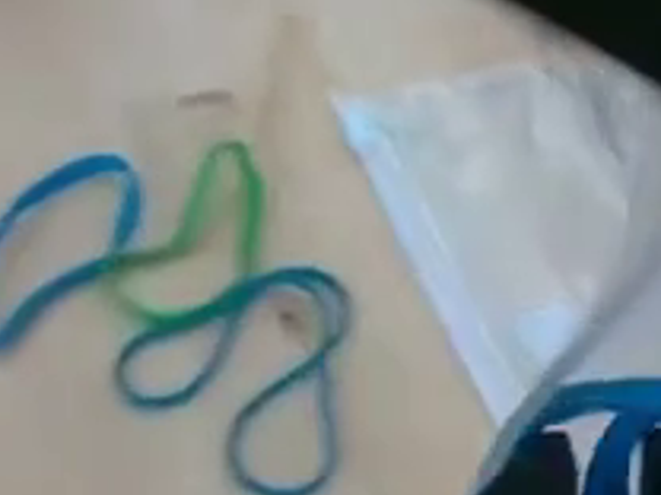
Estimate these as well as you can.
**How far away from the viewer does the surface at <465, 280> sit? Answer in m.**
0.346

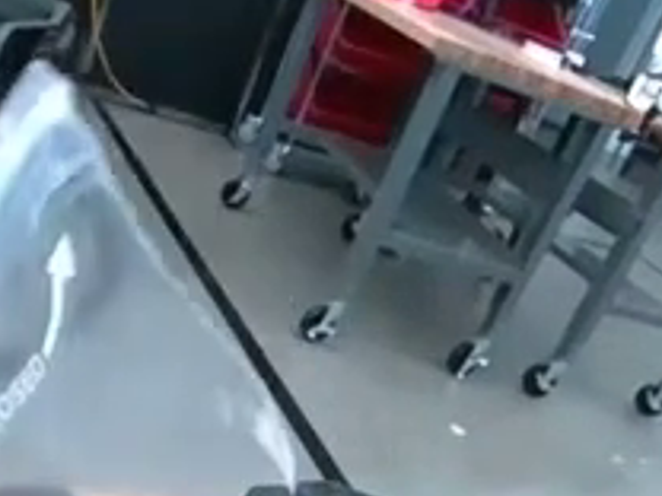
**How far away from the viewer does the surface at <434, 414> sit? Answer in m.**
3.222

